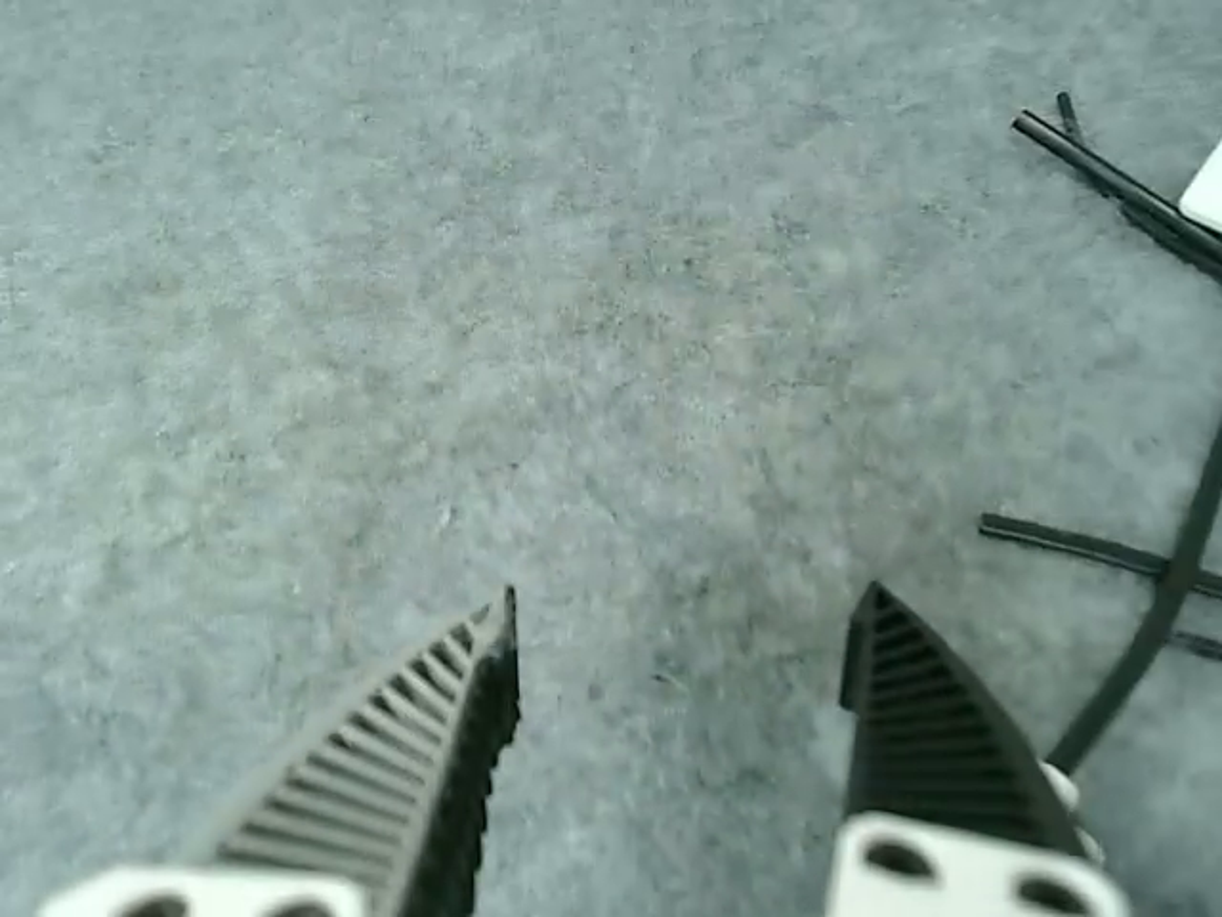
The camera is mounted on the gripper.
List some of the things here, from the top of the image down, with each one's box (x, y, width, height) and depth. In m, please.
1. black cable: [1012, 109, 210, 164]; 0.225 m
2. white plastic object: [1180, 141, 42, 92]; 0.215 m
3. black cable: [1046, 426, 176, 348]; 0.187 m
4. black cable: [978, 514, 244, 86]; 0.192 m
5. white plastic object: [825, 812, 305, 105]; 0.076 m

